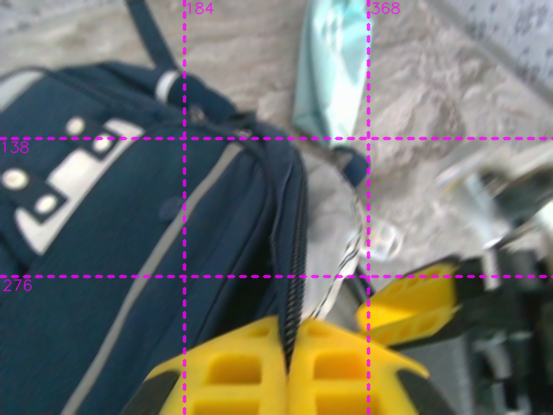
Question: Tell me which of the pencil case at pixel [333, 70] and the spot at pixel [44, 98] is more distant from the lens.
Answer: the pencil case at pixel [333, 70]

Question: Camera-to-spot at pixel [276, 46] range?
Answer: 46.2 cm

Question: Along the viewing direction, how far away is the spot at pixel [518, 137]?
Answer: 45.3 cm

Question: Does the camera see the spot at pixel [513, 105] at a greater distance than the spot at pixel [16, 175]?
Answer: yes

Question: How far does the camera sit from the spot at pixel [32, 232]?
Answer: 24.6 cm

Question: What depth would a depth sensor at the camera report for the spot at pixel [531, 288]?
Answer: 13.3 cm

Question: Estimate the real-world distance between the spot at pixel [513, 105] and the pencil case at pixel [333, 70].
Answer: 30.0 cm

